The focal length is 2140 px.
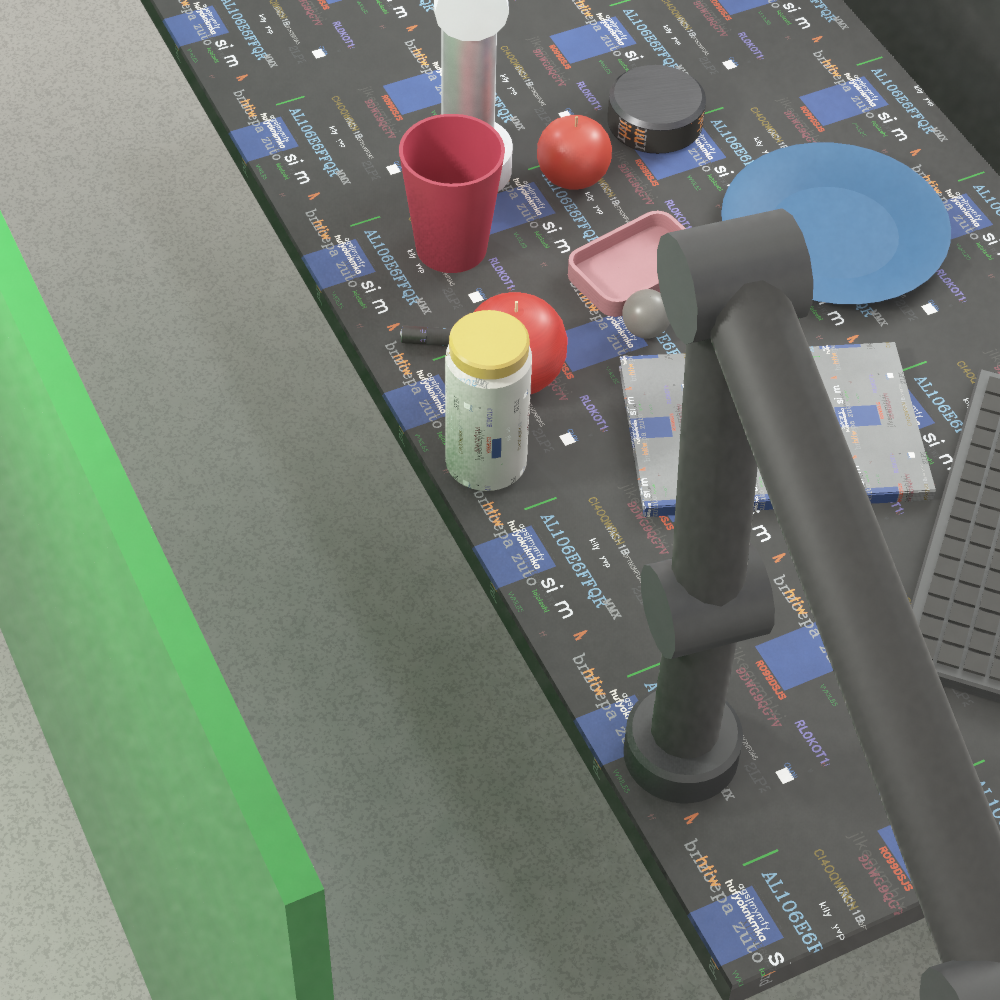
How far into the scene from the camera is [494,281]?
1.772m

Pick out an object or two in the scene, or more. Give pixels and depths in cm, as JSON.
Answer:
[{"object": "battery", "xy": [425, 335], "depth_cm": 171.6}, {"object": "jar", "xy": [487, 400], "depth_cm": 154.5}]

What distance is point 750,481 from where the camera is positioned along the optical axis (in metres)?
1.249

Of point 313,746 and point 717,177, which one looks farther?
point 313,746

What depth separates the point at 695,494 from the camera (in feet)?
4.105

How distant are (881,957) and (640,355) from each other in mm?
830

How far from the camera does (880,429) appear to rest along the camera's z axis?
65.60 inches

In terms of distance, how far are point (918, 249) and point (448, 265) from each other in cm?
39.4

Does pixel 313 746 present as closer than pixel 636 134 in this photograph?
No

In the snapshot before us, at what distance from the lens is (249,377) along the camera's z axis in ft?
8.885

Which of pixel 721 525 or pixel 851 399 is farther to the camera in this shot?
pixel 851 399

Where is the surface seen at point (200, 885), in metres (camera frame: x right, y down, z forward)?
(-0.187, 0.241, 1.337)

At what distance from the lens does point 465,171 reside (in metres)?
1.770

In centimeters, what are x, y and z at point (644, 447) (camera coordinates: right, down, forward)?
(11.2, -4.1, 165.0)

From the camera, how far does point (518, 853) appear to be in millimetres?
2297

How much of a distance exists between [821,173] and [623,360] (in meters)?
0.287

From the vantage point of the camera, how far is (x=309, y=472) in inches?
102.95

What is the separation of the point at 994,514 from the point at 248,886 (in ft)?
2.409
